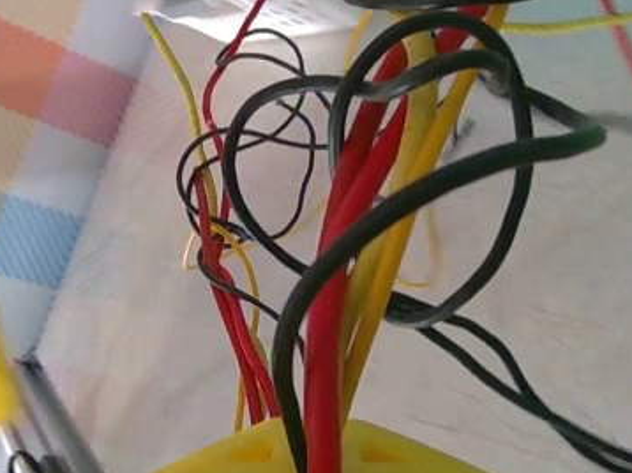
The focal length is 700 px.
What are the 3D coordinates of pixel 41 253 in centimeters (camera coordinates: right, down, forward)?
(-31.1, 1.8, 78.2)

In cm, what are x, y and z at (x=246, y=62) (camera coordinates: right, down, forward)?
(-5.4, -13.6, 53.4)

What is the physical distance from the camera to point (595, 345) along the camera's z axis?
0.785ft

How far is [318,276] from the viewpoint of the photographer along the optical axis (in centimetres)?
6.6

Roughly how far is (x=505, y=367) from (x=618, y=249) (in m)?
0.061

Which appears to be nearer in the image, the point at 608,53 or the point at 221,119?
the point at 608,53

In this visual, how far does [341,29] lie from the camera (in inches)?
16.84

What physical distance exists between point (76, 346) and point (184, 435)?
0.251m

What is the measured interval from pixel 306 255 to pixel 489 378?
153 mm

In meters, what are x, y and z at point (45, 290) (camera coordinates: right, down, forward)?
(-0.310, 0.061, 0.792)

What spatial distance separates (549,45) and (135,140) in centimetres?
49.0

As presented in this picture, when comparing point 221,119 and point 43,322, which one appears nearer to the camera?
point 221,119

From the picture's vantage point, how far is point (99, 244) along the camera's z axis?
26.80 inches

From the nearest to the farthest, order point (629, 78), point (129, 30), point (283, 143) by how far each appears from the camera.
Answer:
point (629, 78), point (283, 143), point (129, 30)

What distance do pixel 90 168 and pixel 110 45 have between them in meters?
0.144

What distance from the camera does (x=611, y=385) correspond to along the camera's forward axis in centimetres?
23.1

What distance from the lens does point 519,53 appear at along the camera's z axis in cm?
30.7

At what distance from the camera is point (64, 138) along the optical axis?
773 millimetres

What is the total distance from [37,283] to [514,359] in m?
0.651

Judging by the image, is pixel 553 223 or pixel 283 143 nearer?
pixel 553 223

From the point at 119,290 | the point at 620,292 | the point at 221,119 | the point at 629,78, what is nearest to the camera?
the point at 620,292

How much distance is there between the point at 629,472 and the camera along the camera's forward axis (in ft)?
0.709

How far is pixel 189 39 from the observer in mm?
658
